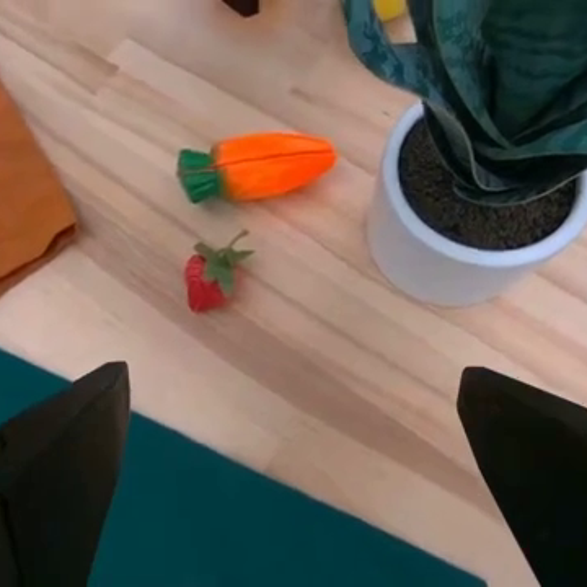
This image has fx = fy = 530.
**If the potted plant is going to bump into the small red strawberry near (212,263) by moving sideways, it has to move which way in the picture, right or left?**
left

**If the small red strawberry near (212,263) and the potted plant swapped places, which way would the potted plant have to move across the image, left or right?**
left

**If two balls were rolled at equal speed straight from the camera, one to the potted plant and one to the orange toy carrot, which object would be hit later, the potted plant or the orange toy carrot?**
the orange toy carrot

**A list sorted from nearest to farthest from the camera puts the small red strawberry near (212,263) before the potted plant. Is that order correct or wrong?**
wrong

